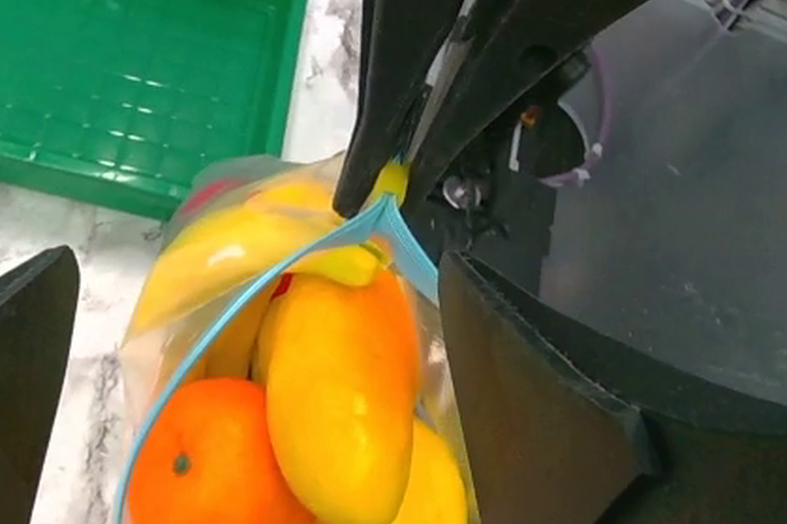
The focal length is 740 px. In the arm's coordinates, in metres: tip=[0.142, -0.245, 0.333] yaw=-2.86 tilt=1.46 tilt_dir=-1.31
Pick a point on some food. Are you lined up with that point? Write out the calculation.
Food: pixel (215, 511)
Where the gripper would land, going straight down: (184, 439)
Error right in the image: about 0.013 m
Error up in the image: about -0.024 m
Image right, in the arm's axes = (cos(yaw), sin(yaw)) = (cos(-2.86), sin(-2.86)) = (-0.961, -0.278)
Image up, in the arm's axes = (-sin(yaw), cos(yaw)) = (0.278, -0.961)
Move = error right * image right + error up * image up = 0.013 * (-0.961, -0.278) + (-0.024) * (0.278, -0.961) = (-0.019, 0.019) m
New position = tip + move = (0.142, -0.245) + (-0.019, 0.019) = (0.123, -0.226) m
Distance to move = sqrt((-0.019)^2 + 0.019^2) = 0.027 m
Lined up (within 0.02 m)? 0.027 >= 0.02, so no
